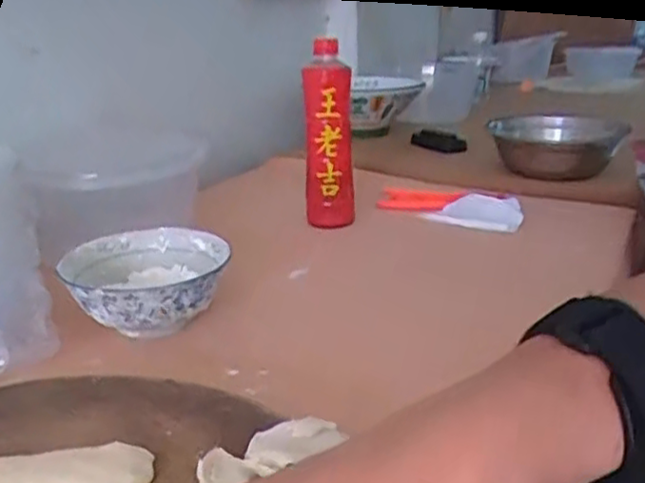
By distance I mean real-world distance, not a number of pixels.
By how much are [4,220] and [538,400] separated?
48.7cm

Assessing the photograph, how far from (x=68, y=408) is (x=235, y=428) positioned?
11.2 centimetres

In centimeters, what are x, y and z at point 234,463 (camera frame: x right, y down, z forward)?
(-4.7, 11.9, 36.6)

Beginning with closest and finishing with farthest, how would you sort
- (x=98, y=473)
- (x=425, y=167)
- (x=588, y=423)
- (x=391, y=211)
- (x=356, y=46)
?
(x=588, y=423) < (x=98, y=473) < (x=391, y=211) < (x=425, y=167) < (x=356, y=46)

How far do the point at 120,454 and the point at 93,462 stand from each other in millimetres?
16

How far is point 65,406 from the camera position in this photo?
1.419ft

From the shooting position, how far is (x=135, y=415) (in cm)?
42.5

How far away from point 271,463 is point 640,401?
0.206 meters

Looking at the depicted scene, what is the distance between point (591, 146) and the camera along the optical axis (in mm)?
953

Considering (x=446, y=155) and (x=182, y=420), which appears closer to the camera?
(x=182, y=420)

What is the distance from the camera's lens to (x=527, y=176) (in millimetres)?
1005

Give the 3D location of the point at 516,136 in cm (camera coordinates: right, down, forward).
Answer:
(29.4, -15.9, 103.8)

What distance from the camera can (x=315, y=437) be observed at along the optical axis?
379 mm

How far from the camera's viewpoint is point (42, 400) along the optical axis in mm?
433

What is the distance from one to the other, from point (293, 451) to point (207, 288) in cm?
24.6

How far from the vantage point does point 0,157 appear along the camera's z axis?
1.881ft

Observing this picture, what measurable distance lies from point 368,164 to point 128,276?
498 millimetres

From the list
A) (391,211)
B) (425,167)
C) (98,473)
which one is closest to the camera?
(98,473)

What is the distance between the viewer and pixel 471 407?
0.212 m

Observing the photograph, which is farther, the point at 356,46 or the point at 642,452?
the point at 356,46

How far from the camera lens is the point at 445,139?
116.6 centimetres

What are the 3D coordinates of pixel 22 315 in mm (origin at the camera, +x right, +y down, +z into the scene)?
(-244, 60, 556)

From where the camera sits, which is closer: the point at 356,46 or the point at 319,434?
the point at 319,434
